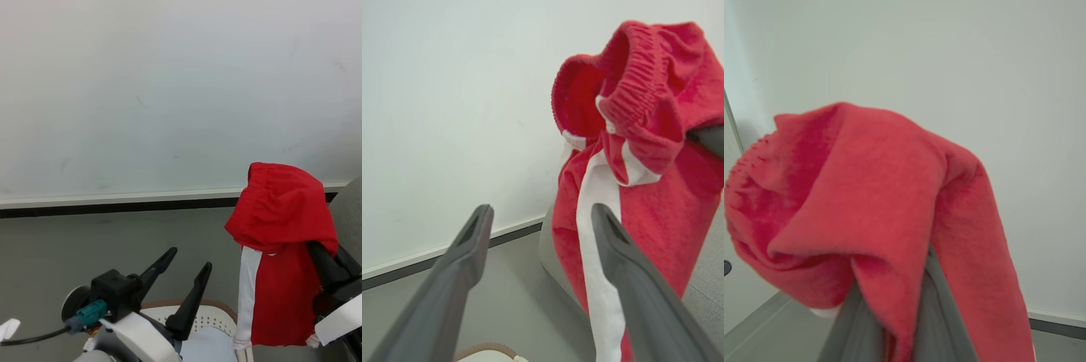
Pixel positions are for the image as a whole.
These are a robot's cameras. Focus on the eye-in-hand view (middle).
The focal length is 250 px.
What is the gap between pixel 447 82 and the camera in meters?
0.57

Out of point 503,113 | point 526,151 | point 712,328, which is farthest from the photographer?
point 526,151

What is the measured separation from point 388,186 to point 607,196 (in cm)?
59.1

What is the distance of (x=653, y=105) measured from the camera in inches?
4.84

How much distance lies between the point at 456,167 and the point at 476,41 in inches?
12.23

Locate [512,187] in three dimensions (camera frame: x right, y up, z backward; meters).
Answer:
(-0.099, -0.021, -0.819)

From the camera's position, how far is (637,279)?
0.221ft

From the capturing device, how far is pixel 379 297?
0.64 m

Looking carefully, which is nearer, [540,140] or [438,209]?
[438,209]

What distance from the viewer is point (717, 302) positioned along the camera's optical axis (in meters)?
0.38

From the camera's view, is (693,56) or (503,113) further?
(503,113)

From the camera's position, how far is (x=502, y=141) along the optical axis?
72.0 centimetres

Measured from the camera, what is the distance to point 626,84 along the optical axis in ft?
0.40

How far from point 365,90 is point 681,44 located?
0.56 meters

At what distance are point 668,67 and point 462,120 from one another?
0.57 m

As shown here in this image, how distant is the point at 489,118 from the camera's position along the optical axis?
667 mm

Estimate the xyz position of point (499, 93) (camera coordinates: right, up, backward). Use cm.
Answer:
(-11.3, 23.0, -65.5)

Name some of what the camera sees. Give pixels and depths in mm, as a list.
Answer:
- red garment [667, 212]: 168 mm
